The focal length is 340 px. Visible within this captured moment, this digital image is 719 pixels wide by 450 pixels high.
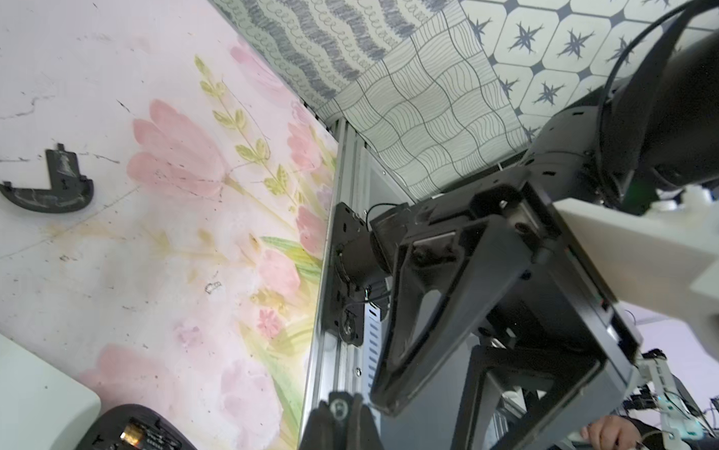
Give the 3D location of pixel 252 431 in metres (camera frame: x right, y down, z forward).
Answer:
(-0.095, 0.171, 0.293)

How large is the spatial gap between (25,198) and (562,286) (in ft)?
1.044

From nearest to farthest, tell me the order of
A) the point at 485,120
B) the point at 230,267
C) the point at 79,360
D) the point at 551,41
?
the point at 79,360 < the point at 230,267 < the point at 551,41 < the point at 485,120

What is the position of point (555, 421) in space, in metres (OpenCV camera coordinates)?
(0.078, 0.074, 0.141)

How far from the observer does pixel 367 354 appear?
0.457m

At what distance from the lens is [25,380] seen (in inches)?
7.14

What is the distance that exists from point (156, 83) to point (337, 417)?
0.373m

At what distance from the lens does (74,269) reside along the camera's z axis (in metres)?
0.228

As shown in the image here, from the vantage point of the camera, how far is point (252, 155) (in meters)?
0.424

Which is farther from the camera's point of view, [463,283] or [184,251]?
[184,251]

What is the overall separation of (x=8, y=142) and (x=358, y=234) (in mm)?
399

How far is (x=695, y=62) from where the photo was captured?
159 millimetres

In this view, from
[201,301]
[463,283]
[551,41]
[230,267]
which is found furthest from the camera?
[551,41]

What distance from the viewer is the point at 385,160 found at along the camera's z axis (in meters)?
0.747

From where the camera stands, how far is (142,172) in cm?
29.6

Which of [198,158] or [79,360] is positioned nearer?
[79,360]

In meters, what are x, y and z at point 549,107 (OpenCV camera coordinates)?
(0.341, -0.199, 0.648)

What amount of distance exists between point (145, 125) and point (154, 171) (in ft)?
0.152

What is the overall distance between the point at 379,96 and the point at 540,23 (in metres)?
0.266

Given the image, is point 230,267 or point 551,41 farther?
point 551,41

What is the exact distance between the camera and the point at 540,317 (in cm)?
15.9

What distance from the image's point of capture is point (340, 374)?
407 mm

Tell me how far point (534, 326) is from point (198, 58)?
43.4cm
